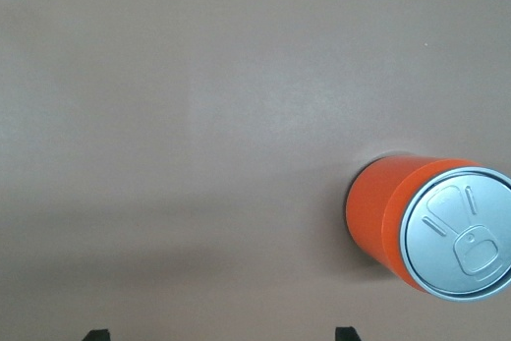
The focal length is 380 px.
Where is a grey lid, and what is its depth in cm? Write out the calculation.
Position in the image: (468, 222)
Endpoints: (467, 167), (467, 300)
Size in the image = 300 - 167 = 133 px
Physical size: about 16.5 cm
Depth = focal length * physical size / size in the image = 380 * 16.5 / 133 = 47.1 cm
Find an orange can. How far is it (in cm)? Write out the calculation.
Position in the image: (448, 223)
Endpoints: (416, 287), (464, 159)
Size in the image = sqrt((464 - 416)^2 + (287 - 159)^2) = 137 px
Physical size: about 16.9 cm
Depth = focal length * physical size / size in the image = 380 * 16.9 / 137 = 46.9 cm
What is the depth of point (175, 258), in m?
0.656
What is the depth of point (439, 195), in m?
0.452
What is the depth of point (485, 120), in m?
0.636
